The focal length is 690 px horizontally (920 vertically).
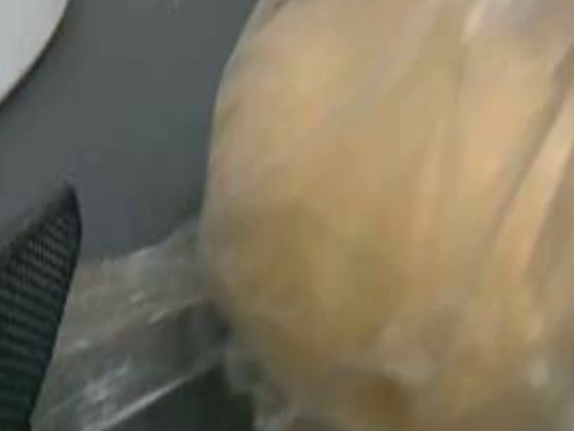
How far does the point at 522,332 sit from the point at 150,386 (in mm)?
77

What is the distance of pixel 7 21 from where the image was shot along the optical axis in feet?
0.623

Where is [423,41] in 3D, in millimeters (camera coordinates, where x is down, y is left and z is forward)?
(-18, -19, 94)

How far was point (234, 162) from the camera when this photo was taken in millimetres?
110

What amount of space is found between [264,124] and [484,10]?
35mm

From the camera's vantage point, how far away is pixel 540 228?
0.296ft

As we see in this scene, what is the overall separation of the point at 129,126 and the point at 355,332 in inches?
4.52

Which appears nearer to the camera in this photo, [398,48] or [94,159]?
[398,48]

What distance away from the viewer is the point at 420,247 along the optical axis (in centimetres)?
9.0

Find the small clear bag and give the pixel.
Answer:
(431, 216)

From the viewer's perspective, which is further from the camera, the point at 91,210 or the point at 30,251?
the point at 91,210

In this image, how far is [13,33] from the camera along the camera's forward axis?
193 millimetres

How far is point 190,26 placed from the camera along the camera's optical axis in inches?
8.67

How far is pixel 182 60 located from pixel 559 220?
0.462ft

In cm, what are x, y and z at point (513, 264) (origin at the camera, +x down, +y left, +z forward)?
(0.5, -2.9, 8.9)

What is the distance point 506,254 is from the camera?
8.9cm

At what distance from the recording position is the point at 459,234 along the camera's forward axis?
3.53 inches
